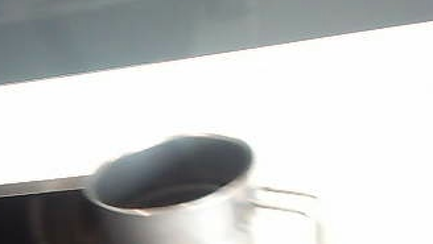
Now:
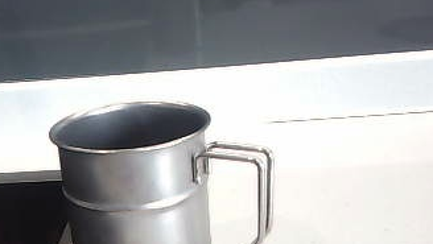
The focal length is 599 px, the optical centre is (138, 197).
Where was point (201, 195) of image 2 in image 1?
[248, 242]
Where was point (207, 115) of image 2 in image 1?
[251, 156]
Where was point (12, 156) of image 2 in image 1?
[59, 158]
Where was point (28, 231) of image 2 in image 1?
[79, 238]
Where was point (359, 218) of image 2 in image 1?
[425, 226]
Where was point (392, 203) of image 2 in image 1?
out of view
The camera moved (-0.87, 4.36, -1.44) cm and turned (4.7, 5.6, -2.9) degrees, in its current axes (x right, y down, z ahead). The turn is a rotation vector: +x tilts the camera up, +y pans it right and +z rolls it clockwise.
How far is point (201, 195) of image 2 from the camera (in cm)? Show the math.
Same point in image 1: (248, 242)
Lens distortion: small
With the camera's turn undone = (248, 242) rotated by (-4.7, -5.6, 2.9) degrees = (185, 295)
Disparity in y = 295 - 195 = 100 px
Pixels from centre = 295 - 197 = 98 px
Depth = (focal length * move down - pixels from centre * move ahead) / disparity = (599 * 4.36 - 98 * (-1.44)) / 100 = (2611.64 - (-141.12)) / 100 = 2752.76 / 100 = 27.5 cm
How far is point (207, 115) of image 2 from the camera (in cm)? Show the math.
Same point in image 1: (251, 156)
Lens distortion: small
With the camera's turn undone = (251, 156) rotated by (-4.7, -5.6, 2.9) degrees = (192, 210)
Disparity in y = 210 - 115 = 95 px
Pixels from centre = 210 - 197 = 13 px
Depth = (focal length * move down - pixels from centre * move ahead) / disparity = (599 * 4.36 - 13 * (-1.44)) / 95 = (2611.64 - (-18.72)) / 95 = 2630.36 / 95 = 27.7 cm
